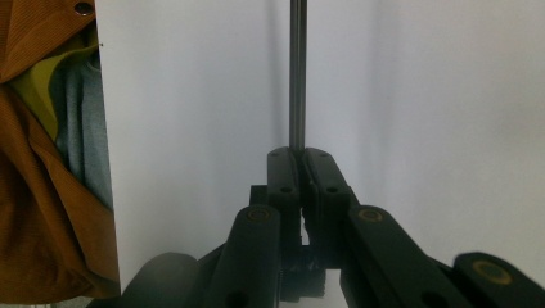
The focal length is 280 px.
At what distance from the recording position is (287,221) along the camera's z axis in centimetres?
7.9

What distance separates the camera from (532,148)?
15.0 centimetres

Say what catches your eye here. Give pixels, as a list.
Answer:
- rod (296, 71)

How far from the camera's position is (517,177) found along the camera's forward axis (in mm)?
152

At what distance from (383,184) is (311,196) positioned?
9.6cm

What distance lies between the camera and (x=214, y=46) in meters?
0.170

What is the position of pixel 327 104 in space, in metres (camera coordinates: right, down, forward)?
(0.033, -0.029, 0.163)

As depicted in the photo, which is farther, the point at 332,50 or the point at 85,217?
the point at 85,217

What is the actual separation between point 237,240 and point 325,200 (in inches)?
1.07

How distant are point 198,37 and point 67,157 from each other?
0.582 feet

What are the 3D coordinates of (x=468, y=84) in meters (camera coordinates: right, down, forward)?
(0.108, -0.038, 0.152)

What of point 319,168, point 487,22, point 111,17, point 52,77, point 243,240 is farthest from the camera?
point 52,77

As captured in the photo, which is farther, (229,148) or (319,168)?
(229,148)

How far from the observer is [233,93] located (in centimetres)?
17.1

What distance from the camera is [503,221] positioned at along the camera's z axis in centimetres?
15.4

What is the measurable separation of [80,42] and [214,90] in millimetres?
162

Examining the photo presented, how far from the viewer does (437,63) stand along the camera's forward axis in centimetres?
15.3

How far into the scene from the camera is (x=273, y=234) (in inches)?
2.47
